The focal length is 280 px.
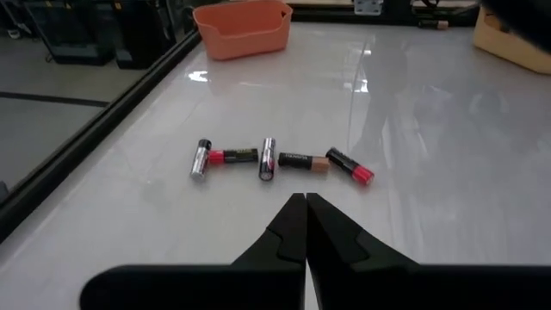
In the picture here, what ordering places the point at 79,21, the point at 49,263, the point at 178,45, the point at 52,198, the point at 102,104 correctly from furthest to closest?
the point at 79,21 > the point at 102,104 > the point at 178,45 > the point at 52,198 > the point at 49,263

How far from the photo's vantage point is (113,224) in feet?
0.77

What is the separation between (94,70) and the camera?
7.602ft

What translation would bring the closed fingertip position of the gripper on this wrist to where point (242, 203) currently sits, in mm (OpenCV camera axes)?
(-41, 22, 137)

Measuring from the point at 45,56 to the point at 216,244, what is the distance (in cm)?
328.6

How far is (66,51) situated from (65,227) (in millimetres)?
2856

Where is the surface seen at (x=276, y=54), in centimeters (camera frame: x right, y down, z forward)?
(-0.1, -17.2, 46.5)

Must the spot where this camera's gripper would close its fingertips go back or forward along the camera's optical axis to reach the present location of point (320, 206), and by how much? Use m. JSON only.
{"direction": "back", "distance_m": 0.019}

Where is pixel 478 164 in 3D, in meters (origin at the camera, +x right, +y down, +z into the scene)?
(0.197, 0.006, 0.271)

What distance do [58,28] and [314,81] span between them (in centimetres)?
277.7

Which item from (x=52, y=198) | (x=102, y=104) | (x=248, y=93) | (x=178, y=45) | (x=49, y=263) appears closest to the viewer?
(x=49, y=263)

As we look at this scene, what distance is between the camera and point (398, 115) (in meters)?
0.33

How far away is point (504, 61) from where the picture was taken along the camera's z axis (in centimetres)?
42.1

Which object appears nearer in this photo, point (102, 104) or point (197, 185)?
point (197, 185)

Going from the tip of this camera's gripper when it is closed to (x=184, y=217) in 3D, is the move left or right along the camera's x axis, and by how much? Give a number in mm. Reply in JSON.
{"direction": "left", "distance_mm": 90}

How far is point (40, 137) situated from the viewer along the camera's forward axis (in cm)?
168.3

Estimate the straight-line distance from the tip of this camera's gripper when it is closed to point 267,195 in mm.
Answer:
144

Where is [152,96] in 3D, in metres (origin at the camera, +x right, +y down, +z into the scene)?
(-0.172, -0.084, 0.384)

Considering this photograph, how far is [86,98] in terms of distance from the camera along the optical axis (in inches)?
78.39

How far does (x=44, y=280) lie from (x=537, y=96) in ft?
1.80

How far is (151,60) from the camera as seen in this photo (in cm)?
226.5

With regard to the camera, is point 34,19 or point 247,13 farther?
point 34,19

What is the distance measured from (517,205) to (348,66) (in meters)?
0.28

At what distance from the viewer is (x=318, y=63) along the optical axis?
1.432 ft

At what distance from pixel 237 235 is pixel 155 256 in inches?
2.52

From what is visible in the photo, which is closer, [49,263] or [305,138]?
[49,263]

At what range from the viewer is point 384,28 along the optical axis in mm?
529
